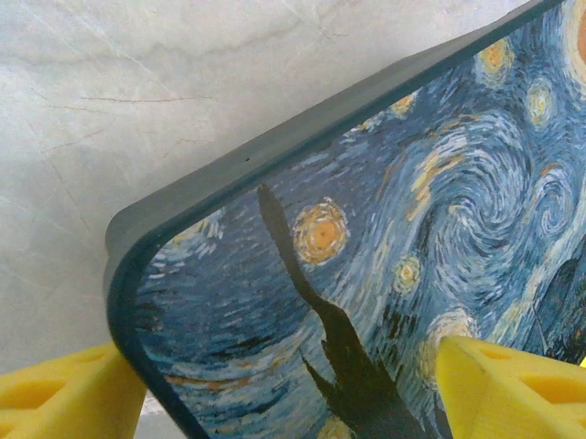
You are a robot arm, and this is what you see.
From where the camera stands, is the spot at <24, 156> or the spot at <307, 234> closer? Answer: spot at <307, 234>
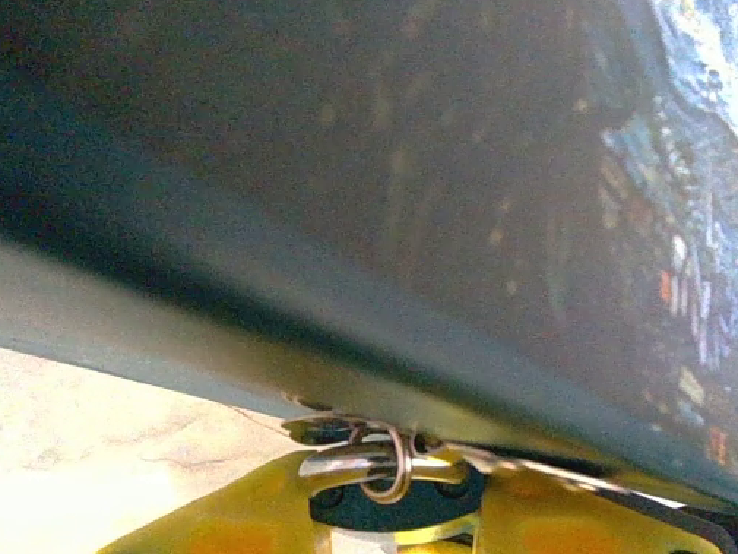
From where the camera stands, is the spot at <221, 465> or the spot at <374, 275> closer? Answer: spot at <374, 275>
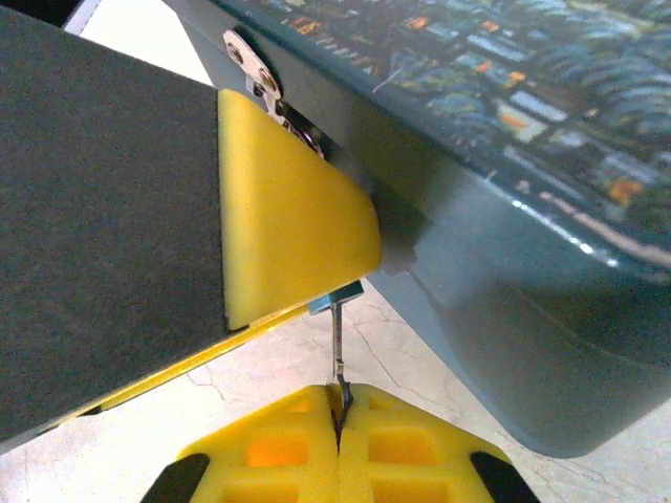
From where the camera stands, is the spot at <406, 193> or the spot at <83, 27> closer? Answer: spot at <406, 193>
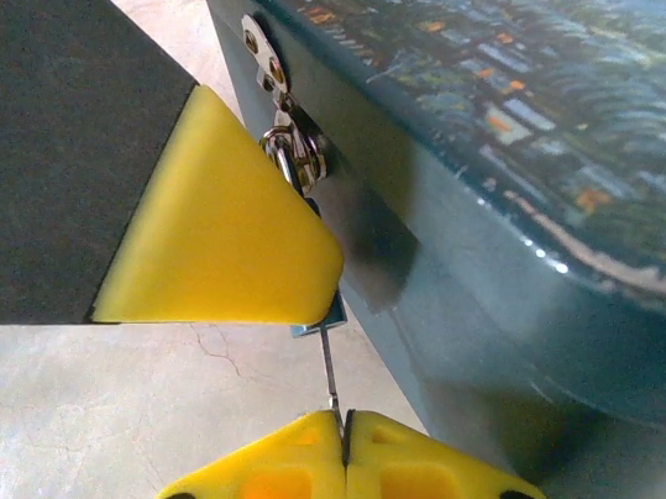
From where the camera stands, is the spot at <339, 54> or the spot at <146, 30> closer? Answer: spot at <339, 54>
